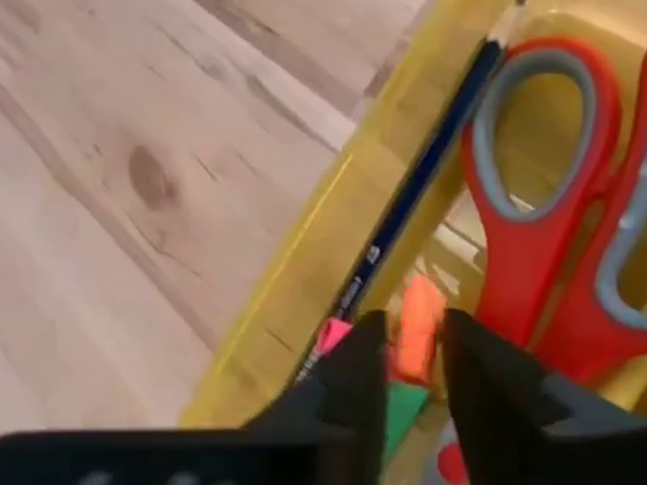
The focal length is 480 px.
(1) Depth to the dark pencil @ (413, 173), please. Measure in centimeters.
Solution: About 14 cm
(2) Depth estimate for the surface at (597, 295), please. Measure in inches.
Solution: About 3 in
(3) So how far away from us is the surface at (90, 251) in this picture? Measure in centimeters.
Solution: About 21 cm
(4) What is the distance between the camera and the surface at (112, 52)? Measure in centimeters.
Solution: About 21 cm
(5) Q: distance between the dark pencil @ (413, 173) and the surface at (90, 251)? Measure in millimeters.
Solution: About 144 mm
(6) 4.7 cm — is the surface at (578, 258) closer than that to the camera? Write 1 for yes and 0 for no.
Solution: 0
